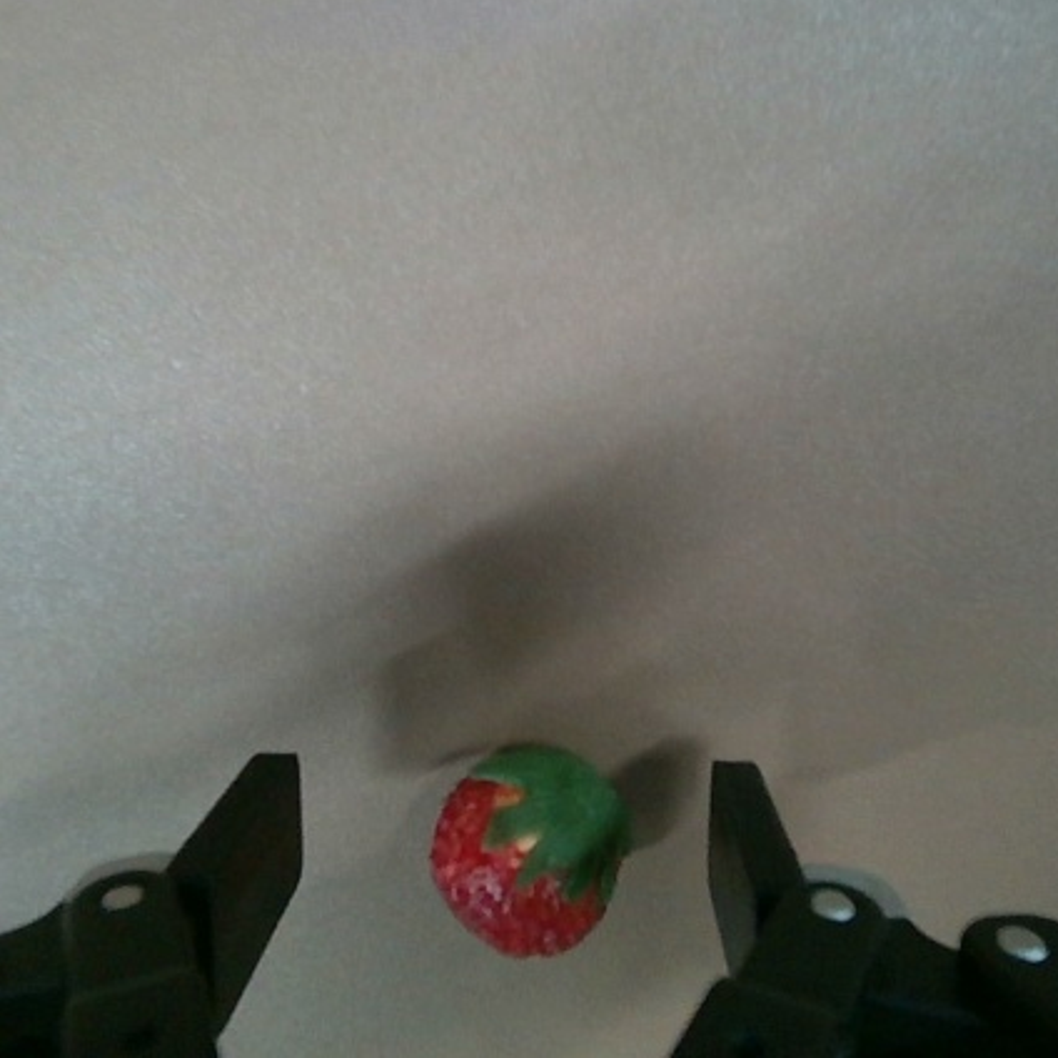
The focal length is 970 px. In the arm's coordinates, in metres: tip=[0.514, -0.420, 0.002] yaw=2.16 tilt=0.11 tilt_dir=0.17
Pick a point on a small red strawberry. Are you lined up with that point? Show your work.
Small red strawberry: pixel (532, 834)
Spot straight below the gripper: (503, 835)
Error right in the picture ≈ 0.007 m
Error up in the picture ≈ 0.010 m
Picture right, in the arm's axes = (cos(yaw), sin(yaw)) = (cos(2.16), sin(2.16)) = (-0.556, 0.831)
Picture up, in the arm's axes = (-sin(yaw), cos(yaw)) = (-0.831, -0.556)
Move = error right × picture right + error up × picture up = 0.007 × (-0.556, 0.831) + 0.010 × (-0.831, -0.556) = (-0.012, 0.000) m
New position = tip + move = (0.514, -0.420) + (-0.012, 0.000) = (0.502, -0.420) m
Length of the move = √((-0.012)² + 0.000²) = 0.012 m
Lined up (within 0.02 m)? 0.012 < 0.02, so yes
